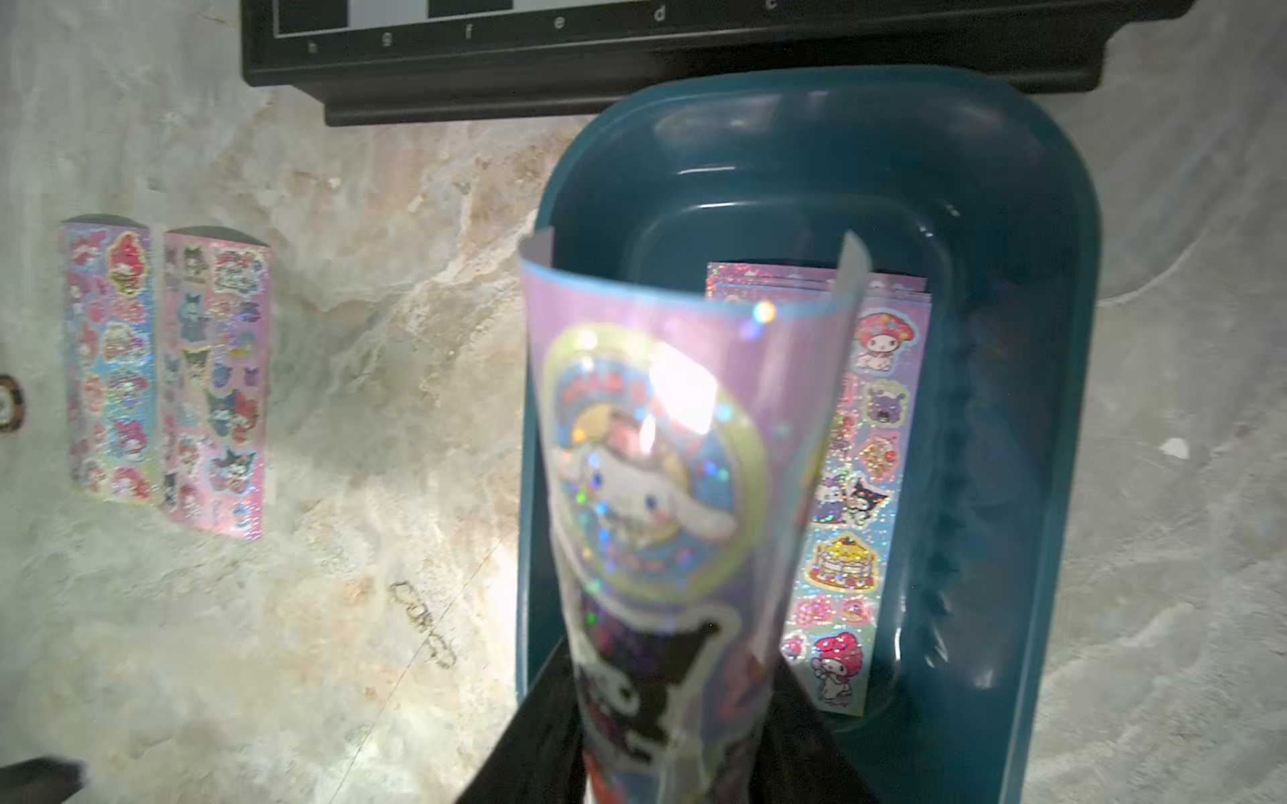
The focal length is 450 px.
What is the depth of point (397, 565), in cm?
26.3
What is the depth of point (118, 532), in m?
0.315
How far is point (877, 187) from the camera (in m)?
0.173
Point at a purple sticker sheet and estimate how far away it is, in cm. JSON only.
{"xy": [216, 283], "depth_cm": 26.9}
